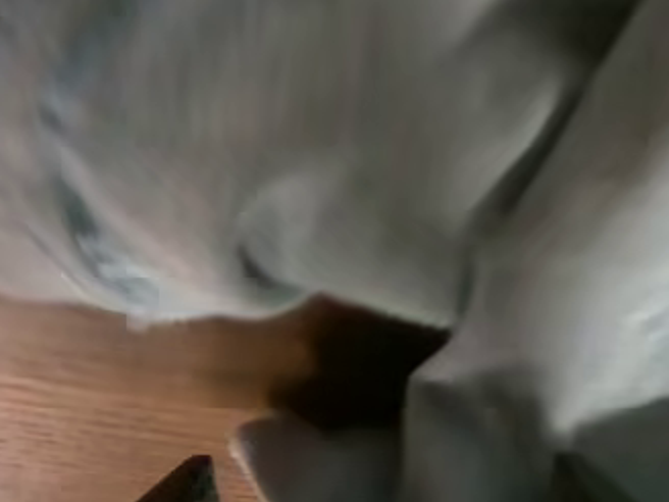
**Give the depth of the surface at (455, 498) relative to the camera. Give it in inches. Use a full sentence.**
The camera sees the surface at (455, 498) at a depth of 3.7 inches.

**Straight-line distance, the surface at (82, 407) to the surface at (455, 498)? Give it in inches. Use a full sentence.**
The direct distance between the surface at (82, 407) and the surface at (455, 498) works out to 2.6 inches.

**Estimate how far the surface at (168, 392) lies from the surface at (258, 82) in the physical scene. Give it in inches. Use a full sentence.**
The surface at (258, 82) and the surface at (168, 392) are 2.4 inches apart.

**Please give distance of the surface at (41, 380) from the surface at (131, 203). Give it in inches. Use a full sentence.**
The estimated distance from the surface at (131, 203) to the surface at (41, 380) is 1.9 inches.

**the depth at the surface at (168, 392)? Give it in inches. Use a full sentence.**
In this image, the depth of the surface at (168, 392) is roughly 4.5 inches.

